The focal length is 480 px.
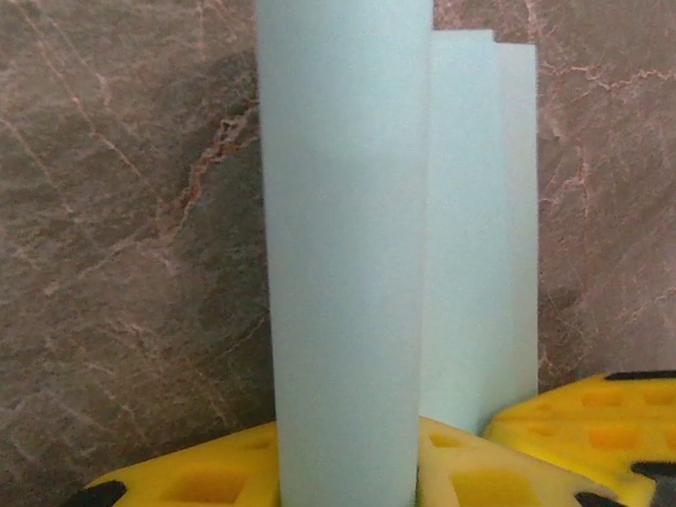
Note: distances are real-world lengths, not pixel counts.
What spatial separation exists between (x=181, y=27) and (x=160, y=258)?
36mm

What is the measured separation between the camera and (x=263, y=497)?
63mm

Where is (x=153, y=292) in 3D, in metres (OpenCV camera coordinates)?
(-0.030, 0.006, 0.077)

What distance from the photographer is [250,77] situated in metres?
0.080

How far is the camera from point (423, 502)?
0.204 ft

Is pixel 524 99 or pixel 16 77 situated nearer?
pixel 16 77

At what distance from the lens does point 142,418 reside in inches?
3.06

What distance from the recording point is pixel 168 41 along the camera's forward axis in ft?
0.241

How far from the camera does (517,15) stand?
10.8 cm

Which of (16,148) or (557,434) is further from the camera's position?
(557,434)

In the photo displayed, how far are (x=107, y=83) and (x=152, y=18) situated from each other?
12mm

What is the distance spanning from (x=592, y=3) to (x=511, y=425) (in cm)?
10.7

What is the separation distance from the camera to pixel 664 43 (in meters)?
0.138

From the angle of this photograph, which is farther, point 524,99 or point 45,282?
point 524,99

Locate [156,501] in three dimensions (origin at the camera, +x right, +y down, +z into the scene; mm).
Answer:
(-24, 33, 62)

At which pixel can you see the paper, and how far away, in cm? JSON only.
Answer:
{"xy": [342, 218], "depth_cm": 4.9}

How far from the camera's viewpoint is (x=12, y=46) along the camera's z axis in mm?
64

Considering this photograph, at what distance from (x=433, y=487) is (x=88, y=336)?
0.056 metres
